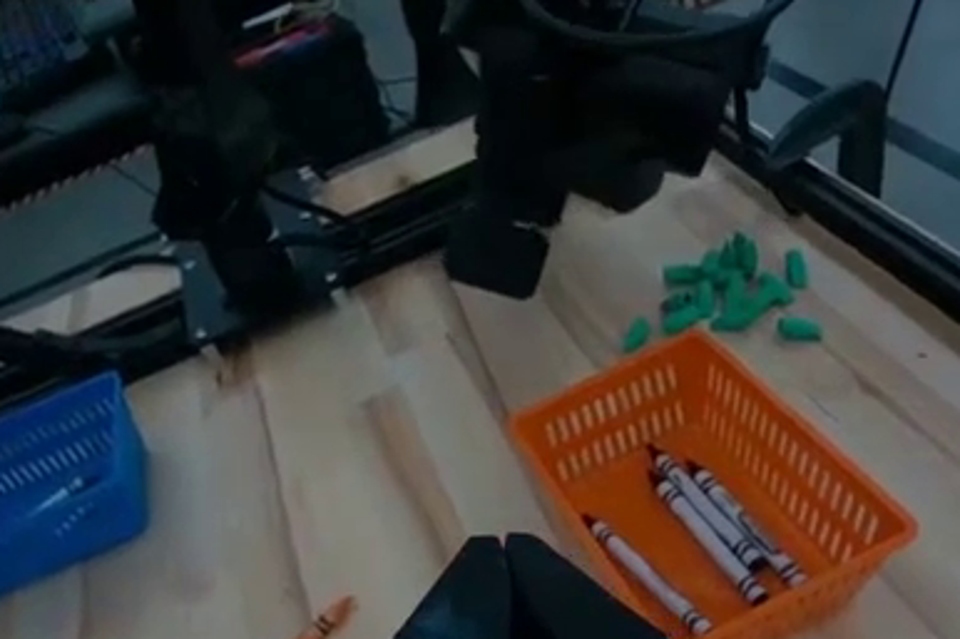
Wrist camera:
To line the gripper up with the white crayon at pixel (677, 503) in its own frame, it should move 12 centimeters right and 12 centimeters down.
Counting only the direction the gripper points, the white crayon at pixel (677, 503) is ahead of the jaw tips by 27 centimeters.
